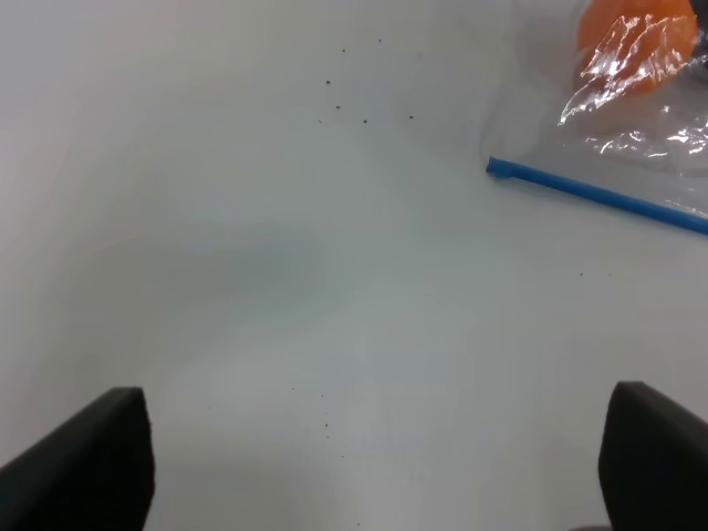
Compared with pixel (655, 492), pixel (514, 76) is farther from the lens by forty-two centimetres.
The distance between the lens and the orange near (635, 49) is forty-eight centimetres.
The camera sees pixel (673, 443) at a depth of ten centimetres.
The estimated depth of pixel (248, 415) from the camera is thirty-seven centimetres.
